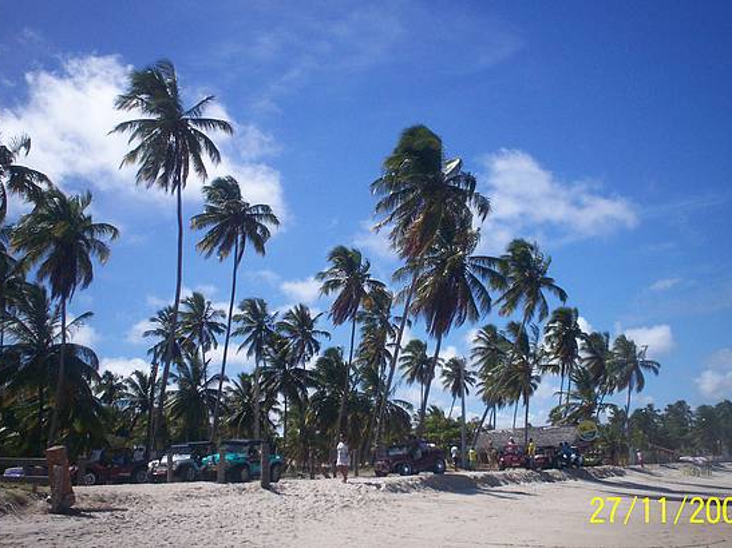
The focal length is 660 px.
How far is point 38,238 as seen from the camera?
36.7 m

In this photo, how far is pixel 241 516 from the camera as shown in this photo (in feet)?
53.6

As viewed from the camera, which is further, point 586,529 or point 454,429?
point 454,429

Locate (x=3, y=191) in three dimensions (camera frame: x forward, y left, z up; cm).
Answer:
(3198, 1755, 398)

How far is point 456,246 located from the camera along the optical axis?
37.0 metres

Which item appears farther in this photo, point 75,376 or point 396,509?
point 75,376

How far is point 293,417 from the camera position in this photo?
62724mm

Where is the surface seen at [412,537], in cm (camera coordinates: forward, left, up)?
(1465, -104, -588)

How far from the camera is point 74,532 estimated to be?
527 inches

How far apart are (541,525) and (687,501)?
45.4ft

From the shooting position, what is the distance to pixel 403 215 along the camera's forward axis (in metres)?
34.2

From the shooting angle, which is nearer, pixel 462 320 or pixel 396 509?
pixel 396 509

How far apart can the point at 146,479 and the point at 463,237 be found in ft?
66.1

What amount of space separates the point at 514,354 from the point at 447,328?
1760 centimetres

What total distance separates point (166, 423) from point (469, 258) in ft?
102

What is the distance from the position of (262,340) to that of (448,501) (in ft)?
104

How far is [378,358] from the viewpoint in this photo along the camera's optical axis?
52.1 metres

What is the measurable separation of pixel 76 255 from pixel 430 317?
20475 millimetres

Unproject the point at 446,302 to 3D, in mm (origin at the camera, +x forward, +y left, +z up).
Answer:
(35509, -4336, -1553)

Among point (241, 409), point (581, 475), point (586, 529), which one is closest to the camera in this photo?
point (586, 529)

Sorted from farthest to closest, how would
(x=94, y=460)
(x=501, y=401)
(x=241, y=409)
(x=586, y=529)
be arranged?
(x=501, y=401), (x=241, y=409), (x=94, y=460), (x=586, y=529)

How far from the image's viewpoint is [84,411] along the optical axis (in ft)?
130

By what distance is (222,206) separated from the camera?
140ft
